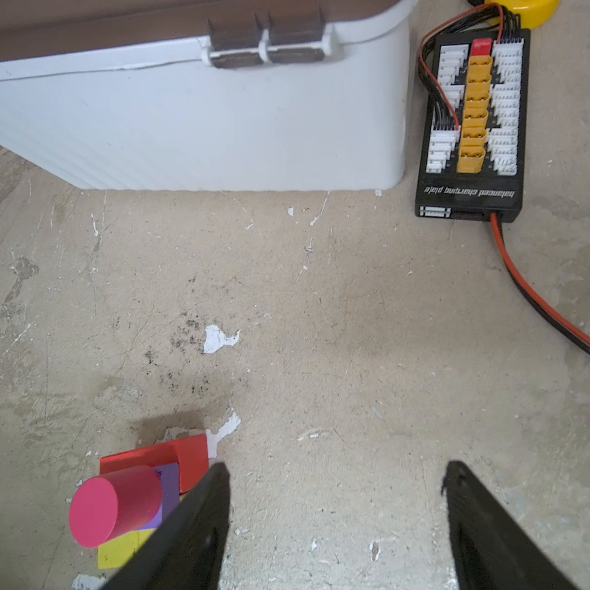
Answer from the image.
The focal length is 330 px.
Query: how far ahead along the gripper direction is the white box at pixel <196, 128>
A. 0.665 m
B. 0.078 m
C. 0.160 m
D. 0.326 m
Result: C
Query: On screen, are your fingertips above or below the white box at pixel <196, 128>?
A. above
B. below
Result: B
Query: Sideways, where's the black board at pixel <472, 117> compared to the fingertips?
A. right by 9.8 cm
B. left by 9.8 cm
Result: A
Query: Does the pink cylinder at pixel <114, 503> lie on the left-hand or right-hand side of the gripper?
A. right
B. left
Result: B
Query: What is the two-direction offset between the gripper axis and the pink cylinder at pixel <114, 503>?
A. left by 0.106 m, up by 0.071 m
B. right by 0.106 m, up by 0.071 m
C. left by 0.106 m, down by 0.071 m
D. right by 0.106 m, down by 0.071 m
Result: C
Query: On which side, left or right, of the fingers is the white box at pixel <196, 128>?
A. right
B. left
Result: B
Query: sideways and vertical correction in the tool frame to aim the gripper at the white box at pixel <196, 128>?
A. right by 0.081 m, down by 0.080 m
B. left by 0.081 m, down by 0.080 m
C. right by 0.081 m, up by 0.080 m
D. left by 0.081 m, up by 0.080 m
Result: D
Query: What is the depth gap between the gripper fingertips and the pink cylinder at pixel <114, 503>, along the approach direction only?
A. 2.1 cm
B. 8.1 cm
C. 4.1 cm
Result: C
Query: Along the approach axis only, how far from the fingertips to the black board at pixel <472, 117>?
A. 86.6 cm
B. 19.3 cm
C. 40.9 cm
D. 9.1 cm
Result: B
